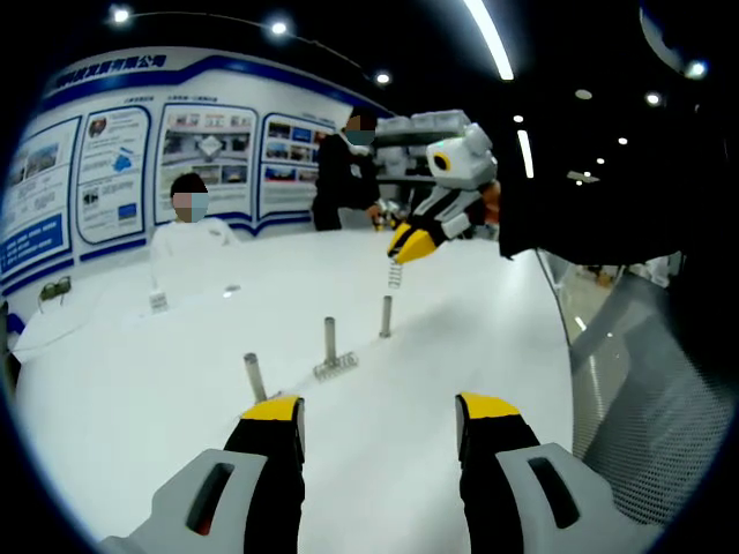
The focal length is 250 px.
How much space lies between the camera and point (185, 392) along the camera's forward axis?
177 mm

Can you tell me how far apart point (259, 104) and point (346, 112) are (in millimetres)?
1202

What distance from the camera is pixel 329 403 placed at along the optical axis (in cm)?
20.7

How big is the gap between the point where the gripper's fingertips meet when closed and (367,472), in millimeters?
84

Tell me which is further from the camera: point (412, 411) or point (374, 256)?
point (374, 256)

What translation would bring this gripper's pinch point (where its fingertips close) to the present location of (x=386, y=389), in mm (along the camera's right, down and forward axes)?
(8, 49, 115)

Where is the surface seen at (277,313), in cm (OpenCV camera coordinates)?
(-15.7, 4.8, 37.1)

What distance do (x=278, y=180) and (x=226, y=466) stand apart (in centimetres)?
254.1

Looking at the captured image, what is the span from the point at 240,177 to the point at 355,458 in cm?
234.1

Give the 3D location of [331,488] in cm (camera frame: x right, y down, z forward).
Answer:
(-3.0, 14.2, 12.3)

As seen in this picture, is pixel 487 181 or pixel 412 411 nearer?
pixel 412 411

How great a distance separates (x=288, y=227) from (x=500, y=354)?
8.092 ft

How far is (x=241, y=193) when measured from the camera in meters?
1.894

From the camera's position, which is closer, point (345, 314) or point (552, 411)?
point (552, 411)

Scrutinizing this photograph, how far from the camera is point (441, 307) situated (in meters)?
0.436

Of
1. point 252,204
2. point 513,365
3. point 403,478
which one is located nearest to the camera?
point 403,478

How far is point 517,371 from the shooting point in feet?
0.833

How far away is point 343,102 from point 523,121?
3227mm

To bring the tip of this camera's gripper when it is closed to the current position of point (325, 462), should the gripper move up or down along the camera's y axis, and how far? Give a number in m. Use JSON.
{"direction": "down", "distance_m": 0.076}

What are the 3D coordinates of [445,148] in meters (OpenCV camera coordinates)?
(0.084, -0.162, 0.253)

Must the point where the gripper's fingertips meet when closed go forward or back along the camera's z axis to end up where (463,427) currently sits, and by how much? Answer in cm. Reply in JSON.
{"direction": "back", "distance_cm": 3.8}

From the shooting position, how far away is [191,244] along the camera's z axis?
94.8 centimetres

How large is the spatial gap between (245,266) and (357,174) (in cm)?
102.8

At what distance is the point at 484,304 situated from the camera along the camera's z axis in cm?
45.9

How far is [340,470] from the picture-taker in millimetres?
140

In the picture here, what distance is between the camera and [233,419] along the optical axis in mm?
166

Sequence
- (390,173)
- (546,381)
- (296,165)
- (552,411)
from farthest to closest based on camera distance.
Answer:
(390,173), (296,165), (546,381), (552,411)
